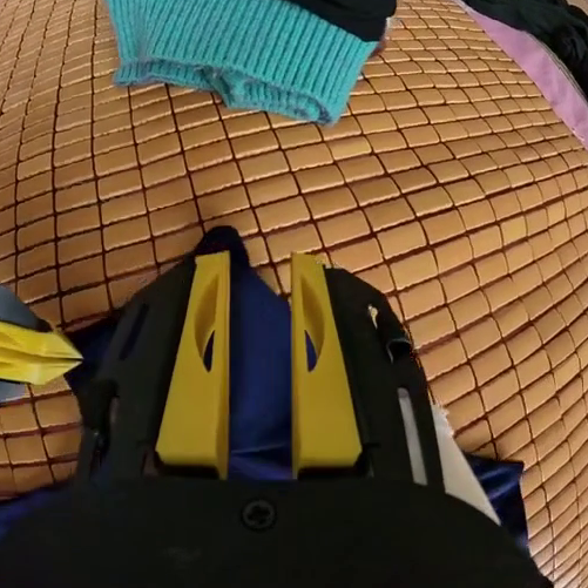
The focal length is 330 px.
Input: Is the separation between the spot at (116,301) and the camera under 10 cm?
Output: no
